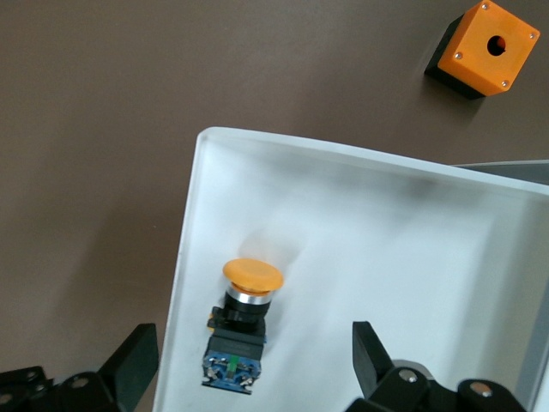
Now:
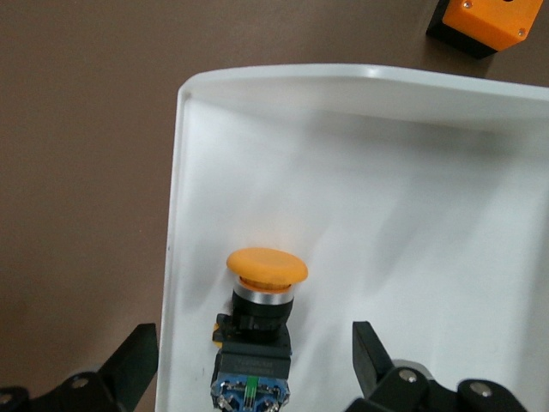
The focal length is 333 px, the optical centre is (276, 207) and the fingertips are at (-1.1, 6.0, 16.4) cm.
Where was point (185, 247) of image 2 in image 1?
[193, 253]
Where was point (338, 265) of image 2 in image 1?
[311, 278]
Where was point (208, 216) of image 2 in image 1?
[214, 233]
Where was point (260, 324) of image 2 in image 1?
[243, 318]
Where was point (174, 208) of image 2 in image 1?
[187, 223]
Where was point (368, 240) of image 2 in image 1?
[337, 261]
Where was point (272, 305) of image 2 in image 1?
[253, 304]
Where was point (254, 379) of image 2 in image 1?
[235, 358]
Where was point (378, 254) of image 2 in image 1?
[344, 273]
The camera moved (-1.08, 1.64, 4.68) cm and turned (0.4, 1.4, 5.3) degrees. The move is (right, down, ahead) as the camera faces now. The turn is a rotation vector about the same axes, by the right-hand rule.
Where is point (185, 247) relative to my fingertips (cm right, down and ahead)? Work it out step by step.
In image 1: (193, 253)
Lens distortion: small
Without the rotation = (193, 253) rotated by (-0.4, -1.4, -5.3) degrees = (189, 264)
Parallax in y = 264 - 247 = 17 px
Pixels from centre = 264 - 207 = 57 px
Depth = (focal length * move down - pixels from centre * move ahead) / parallax = (333 * 1.64 - 57 * 4.68) / 17 = (546.12 - 266.76) / 17 = 279.36 / 17 = 16.4 cm
Right of the camera = (x - centre x) * depth / focal length = (185 - 276) * 16.4 / 333 = -4.5 cm
Down from the camera = (y - centre y) * depth / focal length = (247 - 207) * 16.4 / 333 = 2.0 cm
Offset = (right, down, depth) - fingertips = (-4.5, 2.0, 16.4) - (-1.1, 6.0, 16.4) = (-3.4, -4.0, 0.0) cm
Between the fingers? no
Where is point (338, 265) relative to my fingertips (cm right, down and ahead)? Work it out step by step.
In image 1: (311, 278)
Lens distortion: small
Without the rotation = (311, 278) rotated by (-0.4, -1.4, -5.3) degrees = (309, 277)
Parallax in x = 309 - 338 = -29 px
Pixels from centre = 309 - 276 = 33 px
Depth = (focal length * move right - pixels from centre * move ahead) / parallax = (333 * (-1.08) - 33 * 4.68) / (-29) = (-359.64 - 154.44) / (-29) = -514.08 / (-29) = 17.7 cm
Right of the camera = (x - centre x) * depth / focal length = (338 - 276) * 17.7 / 333 = 3.3 cm
Down from the camera = (y - centre y) * depth / focal length = (265 - 207) * 17.7 / 333 = 3.1 cm
Offset = (right, down, depth) - fingertips = (3.3, 3.1, 17.7) - (-1.1, 6.0, 16.4) = (4.4, -2.9, 1.3) cm
Between the fingers? no
